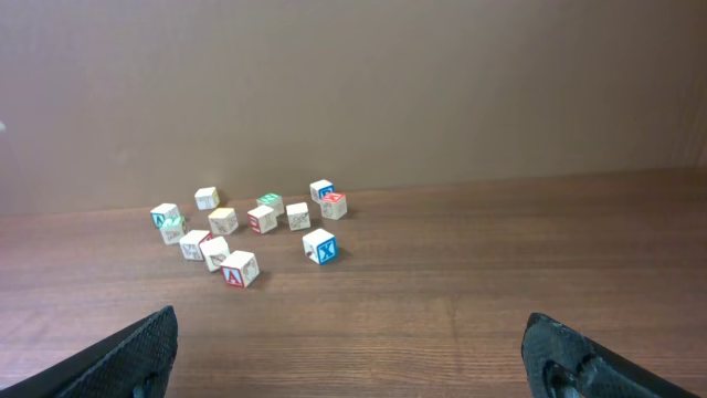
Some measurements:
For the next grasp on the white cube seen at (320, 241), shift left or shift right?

Looks like left.

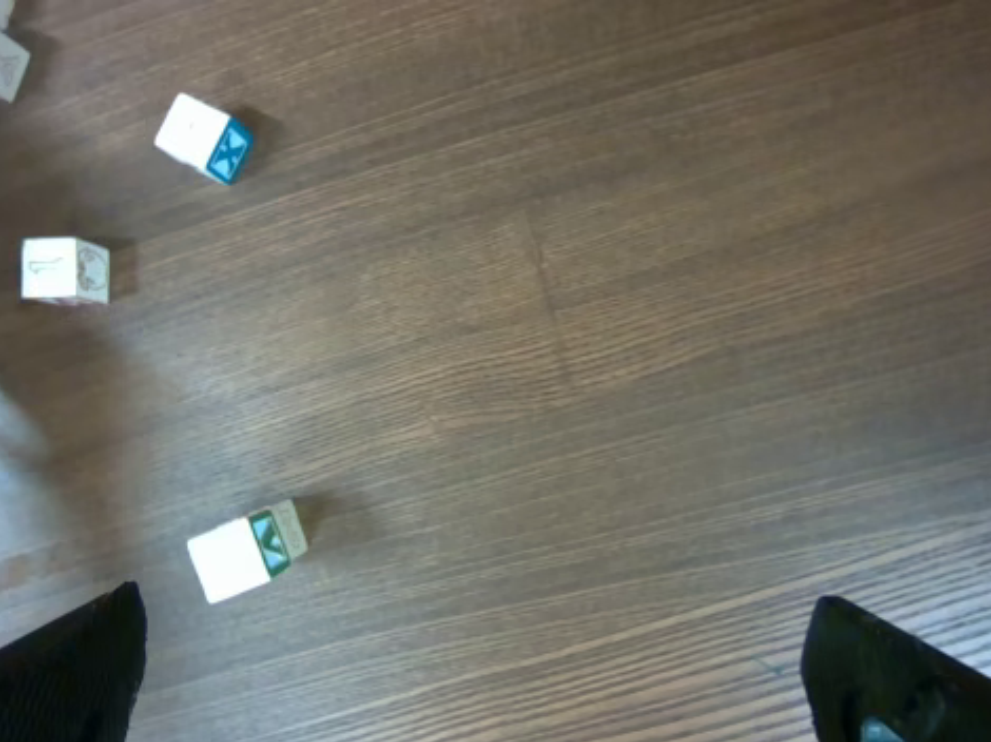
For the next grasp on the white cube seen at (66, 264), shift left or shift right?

Looks like left.

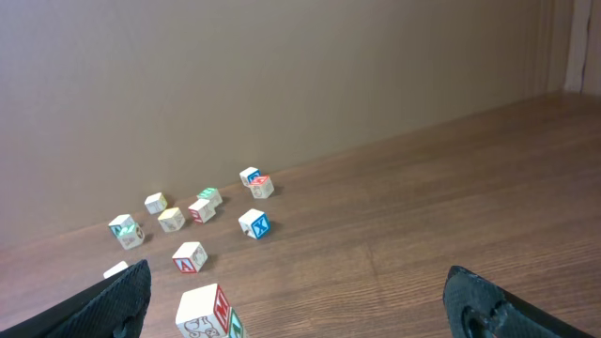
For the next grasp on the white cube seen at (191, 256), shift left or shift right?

Looks like left.

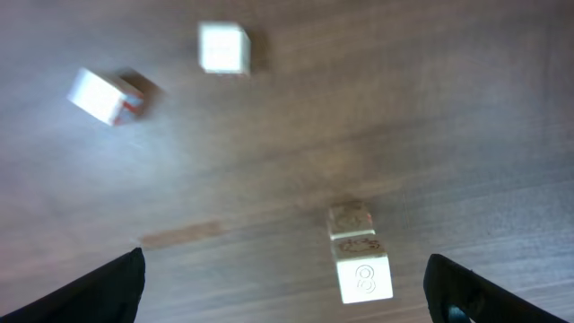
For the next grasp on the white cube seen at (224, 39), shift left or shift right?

Looks like left.

